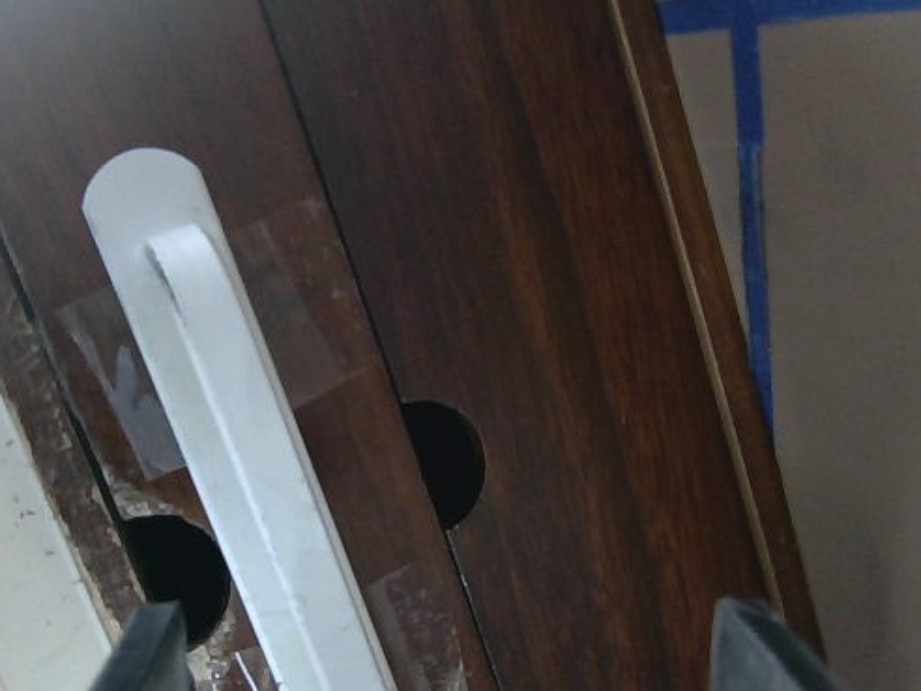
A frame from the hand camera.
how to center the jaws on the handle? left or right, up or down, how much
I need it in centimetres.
left: 6.9 cm / up: 6.9 cm
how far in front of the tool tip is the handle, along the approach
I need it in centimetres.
6.6 cm
